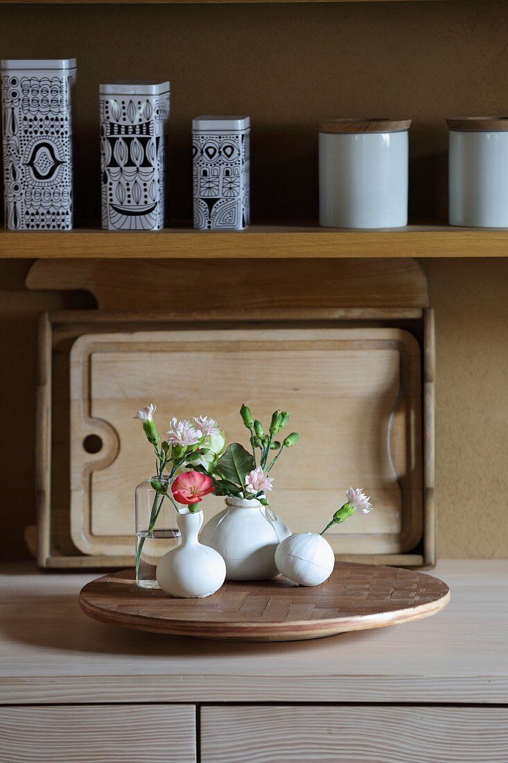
Q: Okay, and how long is the wooden tray seen at (x=210, y=320)? Give it in meters. Format: JSON
A: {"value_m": 0.44}
Q: How far should the jaws open to grab the bulbous white vase seen at (x=247, y=539)? Give it in meters. Format: JSON
A: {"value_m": 0.09}
Q: gripper aperture needed for the tall patterned tin seen at (x=133, y=154)? Give it in meters. Format: JSON
A: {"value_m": 0.06}
Q: What's the actual width across the clear glass vase seen at (x=153, y=529)? Give it in meters. Format: JSON
A: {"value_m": 0.05}
Q: Work out how far the tall patterned tin seen at (x=133, y=154) is from the camera's viewpoint. Give it in meters. Format: JSON
A: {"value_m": 1.49}
Q: How wide is the round white ceramic ball seen at (x=305, y=558), for grasping purposes? Give it in meters. Format: JSON
A: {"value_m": 0.06}
Q: how long is the tall patterned tin seen at (x=133, y=154) actually, not in the image
Give it in meters. Format: JSON
A: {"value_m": 0.15}
